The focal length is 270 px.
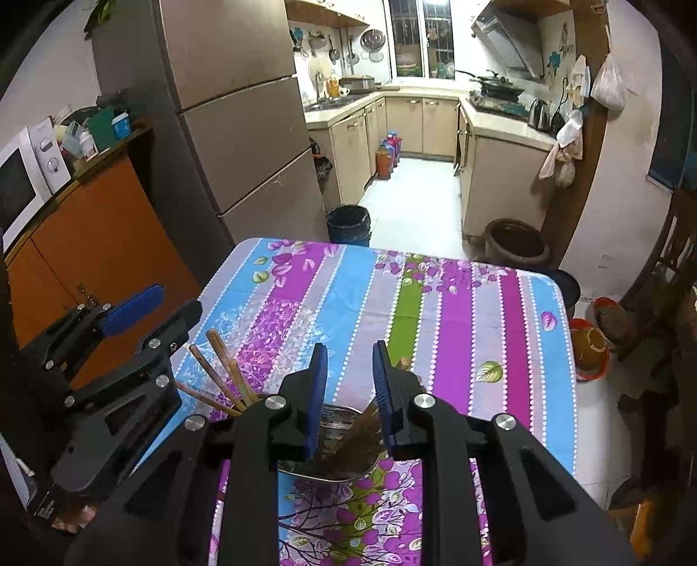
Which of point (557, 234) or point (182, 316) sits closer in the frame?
point (182, 316)

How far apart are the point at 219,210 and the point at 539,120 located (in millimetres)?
1757

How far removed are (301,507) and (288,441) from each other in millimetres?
322

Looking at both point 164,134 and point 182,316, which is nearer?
point 182,316

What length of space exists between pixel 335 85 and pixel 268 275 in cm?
252.5

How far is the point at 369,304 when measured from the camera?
0.48 m

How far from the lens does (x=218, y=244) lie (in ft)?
2.81

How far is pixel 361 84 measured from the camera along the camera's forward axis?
2092 mm

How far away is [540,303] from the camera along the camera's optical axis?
1.409ft

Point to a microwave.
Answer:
[22,183]

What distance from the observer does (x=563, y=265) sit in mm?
1124

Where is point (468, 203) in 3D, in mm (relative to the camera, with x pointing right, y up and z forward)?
(703, 503, 1428)

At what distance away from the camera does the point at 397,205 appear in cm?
206.7

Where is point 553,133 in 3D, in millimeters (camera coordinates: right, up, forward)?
(1202, 913, 1034)

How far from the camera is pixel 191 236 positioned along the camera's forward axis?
87.3 centimetres

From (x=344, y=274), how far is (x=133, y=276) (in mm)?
726

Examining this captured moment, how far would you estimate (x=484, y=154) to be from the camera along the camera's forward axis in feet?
3.77

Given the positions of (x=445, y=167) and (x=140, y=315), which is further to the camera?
(x=445, y=167)
